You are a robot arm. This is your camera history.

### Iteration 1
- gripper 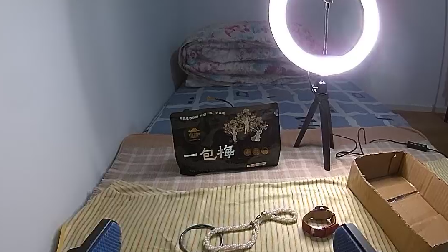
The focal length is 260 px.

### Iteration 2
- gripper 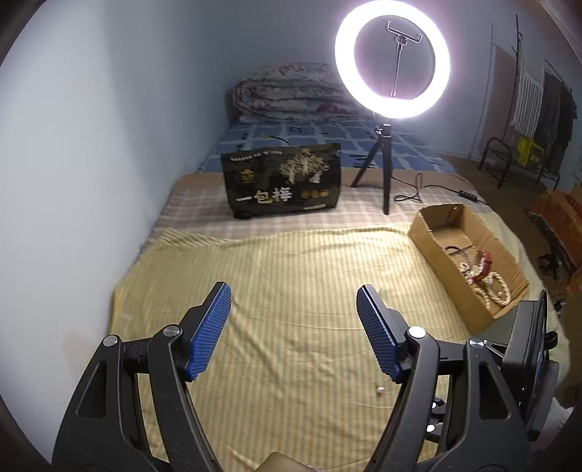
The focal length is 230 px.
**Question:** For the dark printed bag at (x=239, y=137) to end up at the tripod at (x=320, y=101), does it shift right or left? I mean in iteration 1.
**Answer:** right

